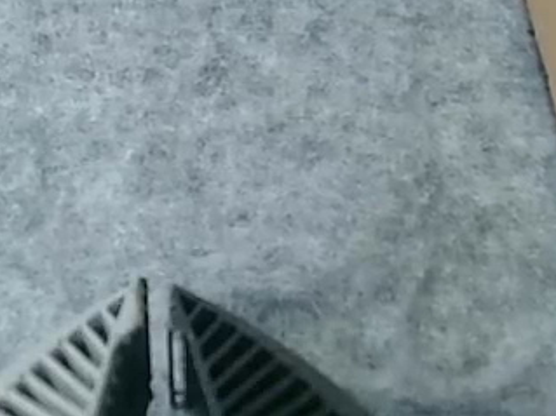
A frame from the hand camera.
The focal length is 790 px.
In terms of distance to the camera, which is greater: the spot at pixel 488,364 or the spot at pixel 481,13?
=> The spot at pixel 481,13
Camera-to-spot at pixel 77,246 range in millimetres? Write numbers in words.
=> One hundred seventy-nine millimetres
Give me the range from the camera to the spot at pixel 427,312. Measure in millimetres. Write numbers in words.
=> One hundred seventy-eight millimetres
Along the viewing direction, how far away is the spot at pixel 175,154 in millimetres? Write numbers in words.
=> One hundred ninety-five millimetres
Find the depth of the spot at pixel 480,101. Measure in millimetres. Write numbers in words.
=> Two hundred fourteen millimetres
